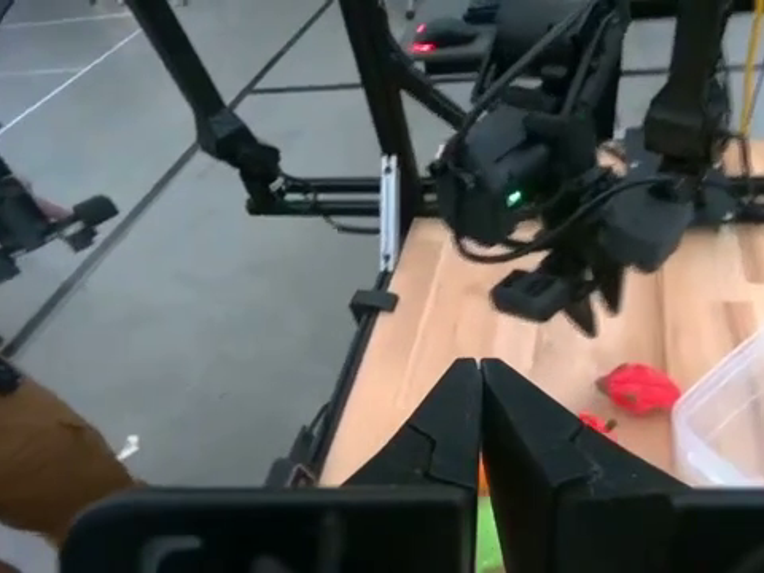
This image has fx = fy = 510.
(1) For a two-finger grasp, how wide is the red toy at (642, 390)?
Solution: About 53mm.
